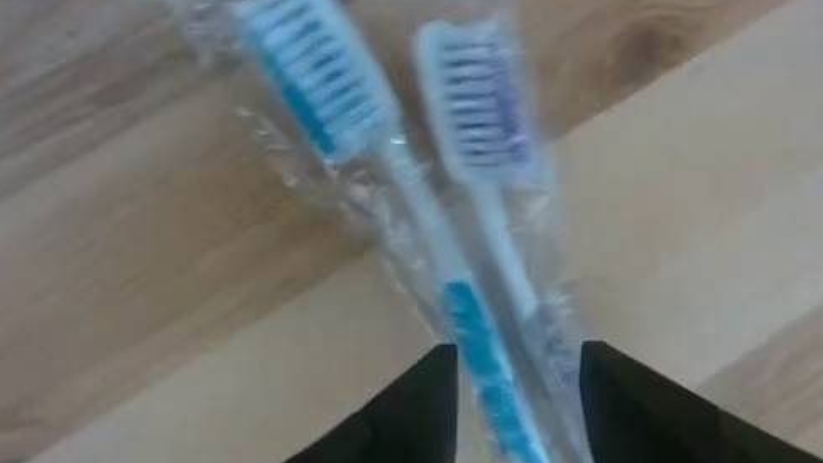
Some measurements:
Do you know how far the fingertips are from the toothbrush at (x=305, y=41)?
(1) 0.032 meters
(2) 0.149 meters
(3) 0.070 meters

(3)

